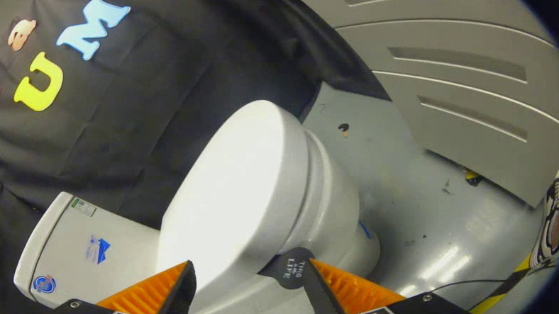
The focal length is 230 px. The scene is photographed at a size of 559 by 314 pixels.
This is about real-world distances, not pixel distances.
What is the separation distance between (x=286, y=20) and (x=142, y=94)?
780 mm

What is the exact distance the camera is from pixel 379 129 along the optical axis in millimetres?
732

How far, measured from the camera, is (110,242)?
355 mm

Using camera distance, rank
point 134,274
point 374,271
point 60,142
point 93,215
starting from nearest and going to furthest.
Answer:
point 134,274 → point 93,215 → point 374,271 → point 60,142

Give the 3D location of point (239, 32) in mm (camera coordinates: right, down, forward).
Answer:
(-168, -678, 937)

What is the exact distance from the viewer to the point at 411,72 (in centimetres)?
30.4

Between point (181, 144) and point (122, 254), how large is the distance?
28.91 inches

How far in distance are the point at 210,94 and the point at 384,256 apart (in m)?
0.969

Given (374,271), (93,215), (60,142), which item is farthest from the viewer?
(60,142)

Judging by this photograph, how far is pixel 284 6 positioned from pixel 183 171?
1.041m

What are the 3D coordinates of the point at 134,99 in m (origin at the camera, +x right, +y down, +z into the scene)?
(-0.636, -0.307, 0.865)

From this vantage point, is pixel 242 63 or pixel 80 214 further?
pixel 242 63

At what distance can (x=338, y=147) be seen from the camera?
82.1 centimetres

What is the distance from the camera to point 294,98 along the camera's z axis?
1140 millimetres

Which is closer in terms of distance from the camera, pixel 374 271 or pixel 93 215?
pixel 93 215

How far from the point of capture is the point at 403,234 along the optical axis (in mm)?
484

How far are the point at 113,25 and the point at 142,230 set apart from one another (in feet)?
3.487

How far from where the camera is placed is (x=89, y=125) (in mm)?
812

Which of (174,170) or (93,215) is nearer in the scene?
(93,215)

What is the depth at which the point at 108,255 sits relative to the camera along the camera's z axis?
0.324 metres

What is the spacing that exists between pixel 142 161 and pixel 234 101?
54.3 centimetres

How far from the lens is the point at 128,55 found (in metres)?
0.789

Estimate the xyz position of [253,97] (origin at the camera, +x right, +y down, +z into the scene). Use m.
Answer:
(-0.117, -0.324, 1.061)
